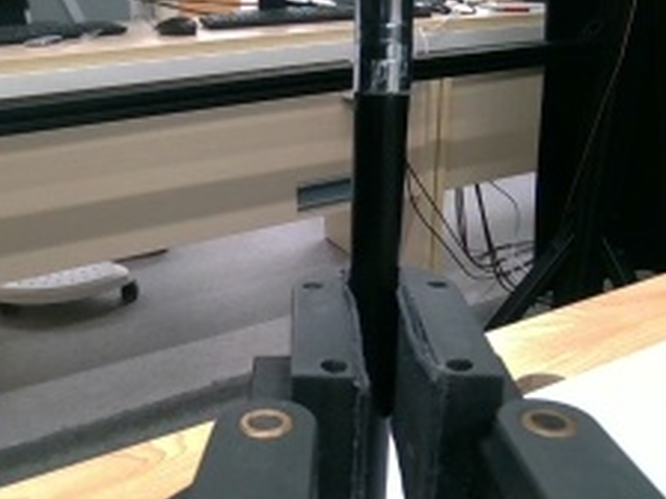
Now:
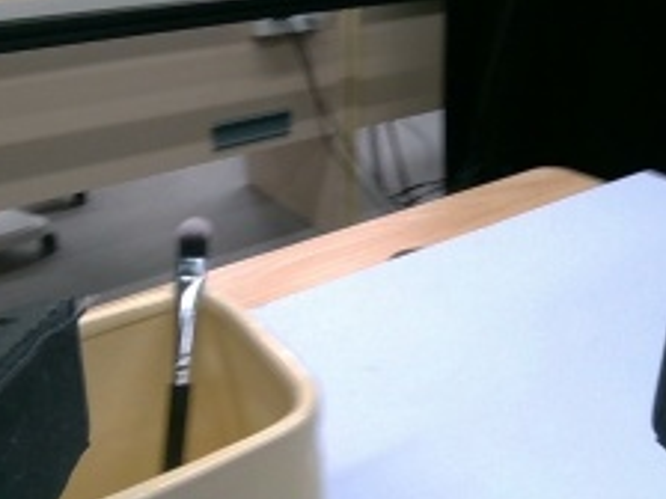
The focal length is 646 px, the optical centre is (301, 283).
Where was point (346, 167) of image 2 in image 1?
[432, 229]
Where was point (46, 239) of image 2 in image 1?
[128, 287]
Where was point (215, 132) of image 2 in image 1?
[301, 191]
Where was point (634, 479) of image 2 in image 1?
out of view
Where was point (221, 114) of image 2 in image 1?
[307, 174]
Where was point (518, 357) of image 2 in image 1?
out of view
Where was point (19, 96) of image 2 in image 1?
[114, 155]
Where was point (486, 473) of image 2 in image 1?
out of view
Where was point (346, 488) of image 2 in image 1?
out of view
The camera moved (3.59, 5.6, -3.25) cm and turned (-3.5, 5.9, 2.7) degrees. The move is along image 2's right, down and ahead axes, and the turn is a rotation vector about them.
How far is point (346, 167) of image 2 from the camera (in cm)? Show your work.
Same point in image 1: (432, 229)
Lens distortion: small
Corrected for the turn = (432, 229) rotated by (3.5, -5.9, -2.7) degrees = (361, 186)
Shift in y = 186 - 167 = 19 px
Pixels from centre = 186 - 283 = -97 px
Depth = (focal length * move down - pixels from centre * move ahead) / shift = (646 * 5.6 - (-97) * (-3.25)) / 19 = (3617.6 - 315.25) / 19 = 3302.35 / 19 = 173.8 cm
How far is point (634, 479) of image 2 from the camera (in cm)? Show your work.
Same point in image 1: out of view, so can't triangulate
Estimated depth ~ 27.6 cm
